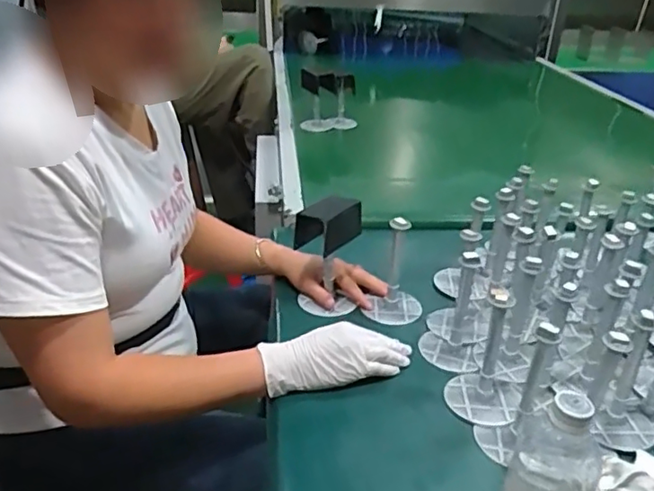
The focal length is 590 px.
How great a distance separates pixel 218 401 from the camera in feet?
2.327

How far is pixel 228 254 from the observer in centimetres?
100.7

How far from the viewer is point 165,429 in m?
0.820

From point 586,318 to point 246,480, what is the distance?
55.9 centimetres

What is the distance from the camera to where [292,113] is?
5.937 ft

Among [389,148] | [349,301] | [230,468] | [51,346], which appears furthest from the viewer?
[389,148]

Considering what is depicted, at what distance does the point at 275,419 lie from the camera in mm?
709

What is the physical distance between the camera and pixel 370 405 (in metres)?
0.732

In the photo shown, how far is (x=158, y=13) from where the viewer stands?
0.617 metres

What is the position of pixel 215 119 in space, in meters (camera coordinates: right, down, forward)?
(-0.417, -0.471, 2.211)

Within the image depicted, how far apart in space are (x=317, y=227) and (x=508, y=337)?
0.305m

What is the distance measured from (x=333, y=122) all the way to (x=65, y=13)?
1.123 metres

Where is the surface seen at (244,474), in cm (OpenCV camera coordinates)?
(-10.5, 29.3, 75.9)

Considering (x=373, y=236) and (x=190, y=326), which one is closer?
(x=190, y=326)

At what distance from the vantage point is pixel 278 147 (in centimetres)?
177.6

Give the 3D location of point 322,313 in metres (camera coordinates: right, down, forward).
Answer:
(-0.006, 0.105, 0.916)

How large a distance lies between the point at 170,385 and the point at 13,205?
0.259 meters

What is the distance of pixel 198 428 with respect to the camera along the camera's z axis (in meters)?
0.822

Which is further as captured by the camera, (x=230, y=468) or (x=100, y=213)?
(x=230, y=468)

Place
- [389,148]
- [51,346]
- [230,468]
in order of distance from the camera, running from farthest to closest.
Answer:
1. [389,148]
2. [230,468]
3. [51,346]

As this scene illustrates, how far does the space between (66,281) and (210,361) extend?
0.197m

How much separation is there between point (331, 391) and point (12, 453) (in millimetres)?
439
